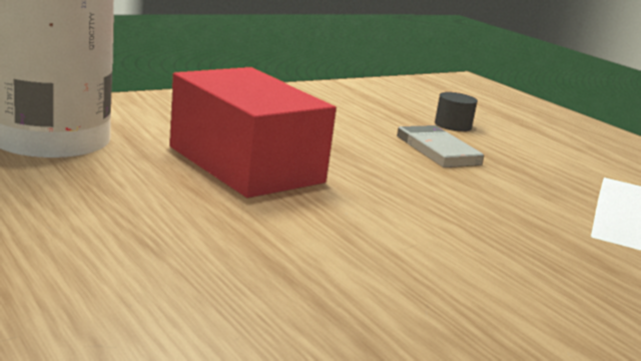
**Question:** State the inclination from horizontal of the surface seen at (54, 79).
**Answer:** Around 90°.

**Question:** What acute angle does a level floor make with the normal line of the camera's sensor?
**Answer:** Around 22°.

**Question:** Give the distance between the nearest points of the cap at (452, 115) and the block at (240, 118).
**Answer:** Around 15.4 centimetres.

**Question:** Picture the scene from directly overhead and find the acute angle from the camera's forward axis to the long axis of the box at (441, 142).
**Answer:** Around 28°.

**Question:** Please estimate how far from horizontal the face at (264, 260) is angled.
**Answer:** Around 0°.

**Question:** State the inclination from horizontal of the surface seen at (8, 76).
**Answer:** Around 90°.

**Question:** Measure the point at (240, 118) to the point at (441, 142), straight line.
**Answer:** Around 16.6 centimetres.

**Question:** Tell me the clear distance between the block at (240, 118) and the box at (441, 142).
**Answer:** Around 9.0 centimetres.

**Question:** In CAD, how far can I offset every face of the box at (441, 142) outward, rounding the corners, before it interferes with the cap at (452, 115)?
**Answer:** Around 2.2 centimetres.

